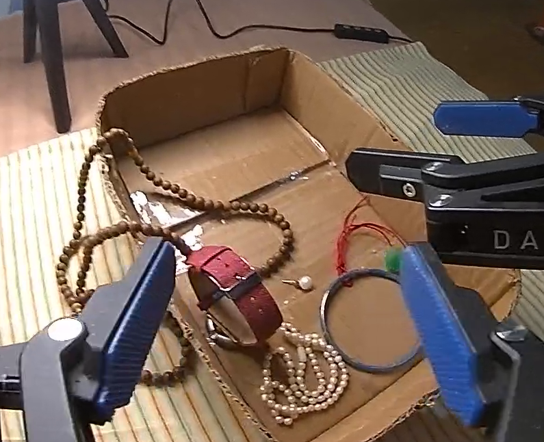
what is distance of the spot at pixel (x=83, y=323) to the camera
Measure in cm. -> Roughly 8.1 centimetres.
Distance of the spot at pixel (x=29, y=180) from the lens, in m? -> Roughly 0.287 metres.
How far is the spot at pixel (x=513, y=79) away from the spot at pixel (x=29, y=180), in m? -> Roughly 1.307 metres.
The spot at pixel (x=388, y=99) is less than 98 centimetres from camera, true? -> Yes.
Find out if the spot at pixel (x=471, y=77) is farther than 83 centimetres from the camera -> Yes.
